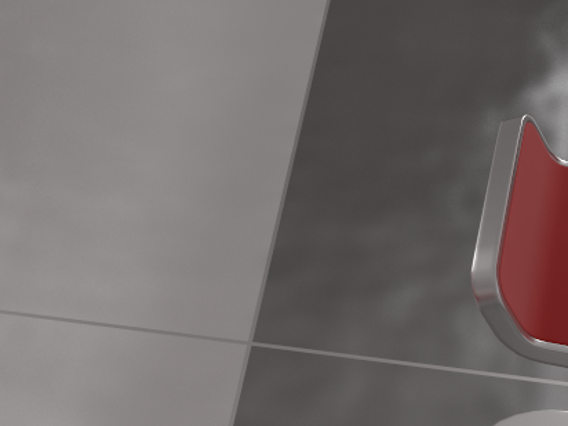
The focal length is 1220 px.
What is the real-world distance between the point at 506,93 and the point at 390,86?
1.02ft

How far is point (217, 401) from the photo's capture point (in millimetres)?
2621

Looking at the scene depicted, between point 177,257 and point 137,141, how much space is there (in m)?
0.41

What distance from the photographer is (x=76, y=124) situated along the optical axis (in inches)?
126

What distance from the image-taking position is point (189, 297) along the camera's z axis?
282cm

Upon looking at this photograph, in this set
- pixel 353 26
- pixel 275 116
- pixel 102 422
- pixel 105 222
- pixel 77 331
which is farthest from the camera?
pixel 353 26

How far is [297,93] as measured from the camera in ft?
10.8

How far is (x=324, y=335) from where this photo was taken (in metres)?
2.74

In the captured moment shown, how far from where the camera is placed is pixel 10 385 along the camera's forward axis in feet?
8.72

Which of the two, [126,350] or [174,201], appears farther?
[174,201]

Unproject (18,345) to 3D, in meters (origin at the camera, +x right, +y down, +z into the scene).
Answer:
(-0.59, 0.30, 2.73)

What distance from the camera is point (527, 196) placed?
192 cm

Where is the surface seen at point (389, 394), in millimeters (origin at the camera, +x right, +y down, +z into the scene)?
(228, 393, 2627)

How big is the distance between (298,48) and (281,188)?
0.54m

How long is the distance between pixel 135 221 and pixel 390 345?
27.9 inches

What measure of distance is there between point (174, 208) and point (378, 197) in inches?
19.8

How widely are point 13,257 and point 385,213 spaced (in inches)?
35.4

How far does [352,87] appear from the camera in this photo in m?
3.30

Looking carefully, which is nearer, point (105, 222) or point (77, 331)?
point (77, 331)

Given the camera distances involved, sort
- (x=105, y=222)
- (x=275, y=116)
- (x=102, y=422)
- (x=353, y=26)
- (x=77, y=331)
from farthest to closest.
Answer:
(x=353, y=26) → (x=275, y=116) → (x=105, y=222) → (x=77, y=331) → (x=102, y=422)

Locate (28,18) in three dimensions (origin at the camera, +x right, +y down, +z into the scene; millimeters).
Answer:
(-726, -551, 3510)

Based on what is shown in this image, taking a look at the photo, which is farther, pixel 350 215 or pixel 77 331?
pixel 350 215

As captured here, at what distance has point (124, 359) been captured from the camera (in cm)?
270
